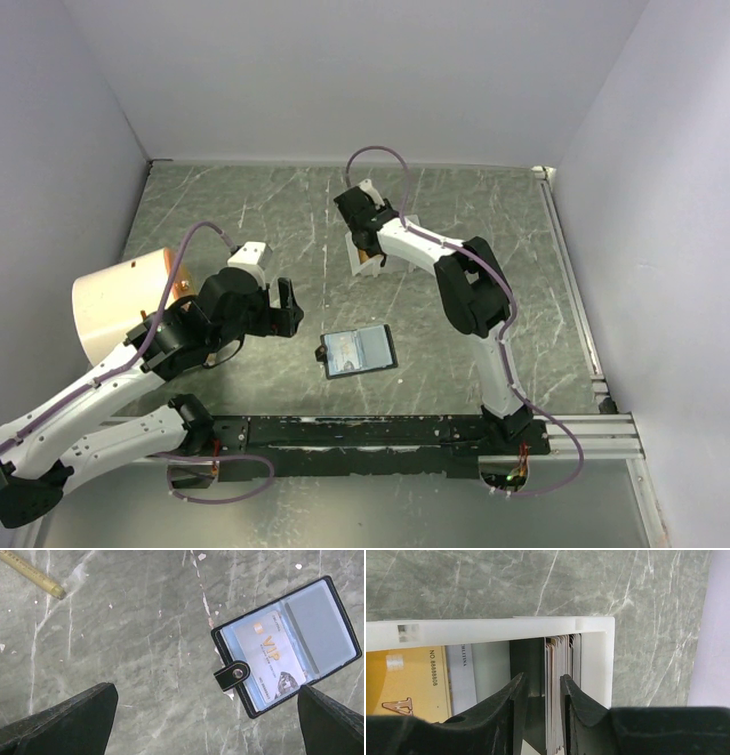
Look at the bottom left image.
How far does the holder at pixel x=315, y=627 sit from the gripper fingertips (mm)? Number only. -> 248
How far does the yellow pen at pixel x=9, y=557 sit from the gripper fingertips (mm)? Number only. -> 255
